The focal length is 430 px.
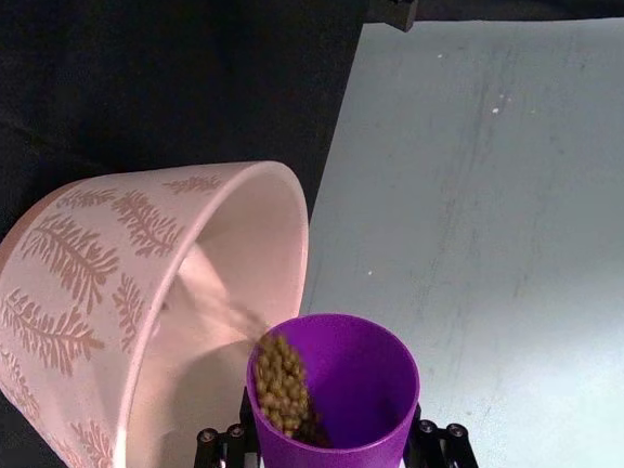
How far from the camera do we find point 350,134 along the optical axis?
0.78m

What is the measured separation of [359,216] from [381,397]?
0.61m

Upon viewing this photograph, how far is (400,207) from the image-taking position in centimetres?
74.2

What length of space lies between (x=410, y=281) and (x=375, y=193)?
16.4cm

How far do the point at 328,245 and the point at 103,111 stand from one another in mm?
609

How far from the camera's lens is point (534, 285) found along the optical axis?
678 mm

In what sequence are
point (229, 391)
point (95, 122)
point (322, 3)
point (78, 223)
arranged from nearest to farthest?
point (78, 223), point (95, 122), point (229, 391), point (322, 3)

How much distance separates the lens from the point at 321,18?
0.37 m

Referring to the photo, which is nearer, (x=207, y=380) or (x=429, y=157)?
(x=207, y=380)

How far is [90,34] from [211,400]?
16.5 centimetres

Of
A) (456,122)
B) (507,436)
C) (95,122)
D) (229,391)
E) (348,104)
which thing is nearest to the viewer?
(95,122)

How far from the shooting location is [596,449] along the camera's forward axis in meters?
0.63

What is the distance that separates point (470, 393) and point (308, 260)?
34.2cm

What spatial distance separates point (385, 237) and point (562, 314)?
297mm

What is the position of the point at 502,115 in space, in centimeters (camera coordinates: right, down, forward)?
(31.9, -19.9, 72.6)

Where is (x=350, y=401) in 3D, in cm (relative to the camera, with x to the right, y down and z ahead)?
(1.5, 6.5, 16.4)

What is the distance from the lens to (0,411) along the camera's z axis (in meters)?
0.15

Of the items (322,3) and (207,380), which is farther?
(322,3)

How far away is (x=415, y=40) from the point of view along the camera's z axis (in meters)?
0.78

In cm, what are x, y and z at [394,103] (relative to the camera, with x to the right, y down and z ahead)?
(14.8, -23.3, 77.1)

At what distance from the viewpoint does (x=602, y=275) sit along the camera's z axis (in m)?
0.66

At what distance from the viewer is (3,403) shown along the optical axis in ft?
0.51

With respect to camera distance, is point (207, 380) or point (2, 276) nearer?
point (2, 276)
